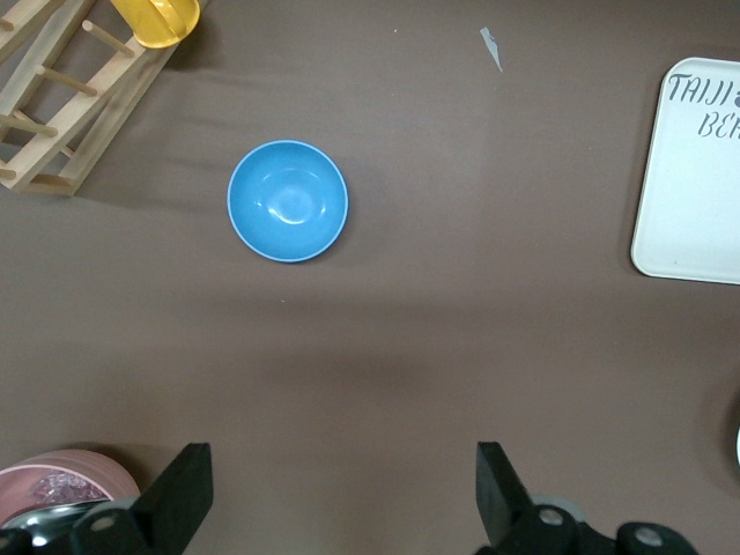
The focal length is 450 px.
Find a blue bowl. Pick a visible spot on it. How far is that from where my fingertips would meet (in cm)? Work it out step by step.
Where the fingertips would meet: at (345, 451), depth ≈ 16.4 cm
Blue bowl: at (286, 201), depth ≈ 54.1 cm
Forward = object depth - fingertip depth = 54.1 - 16.4 = 37.7 cm
Right of the fingertips ≈ -9.5 cm
Down from the fingertips ≈ -16.0 cm
Distance = √(forward² + right² + down²) = √(37.7² + (-9.5)² + (-16.0)²) = 42.0 cm
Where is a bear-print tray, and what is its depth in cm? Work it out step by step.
Location: (693, 175)
Opposite edges: (685, 59), (685, 279)
Size in the image = 279 - 59 = 220 px
Real size ≈ 26.9 cm
Distance from the camera = focal length × real size / size in the image = 450 × 26.9 / 220 = 55.0 cm
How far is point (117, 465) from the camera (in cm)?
56.9
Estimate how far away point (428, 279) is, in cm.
57.3
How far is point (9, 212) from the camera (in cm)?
54.6
